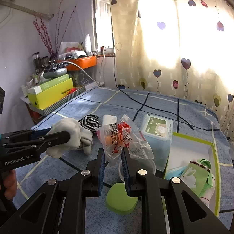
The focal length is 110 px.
Which of the green sock near x=201, y=173 and point x=203, y=85 is at the front, depth-wise?
A. the green sock near x=201, y=173 B. point x=203, y=85
A. the green sock near x=201, y=173
which of point x=131, y=28 and point x=111, y=206 does the camera see from farther away
A. point x=111, y=206 B. point x=131, y=28
B. point x=131, y=28
Which is farther from the spot the photo was taken from, point x=113, y=85 or point x=125, y=145?
A. point x=125, y=145 B. point x=113, y=85
B. point x=113, y=85
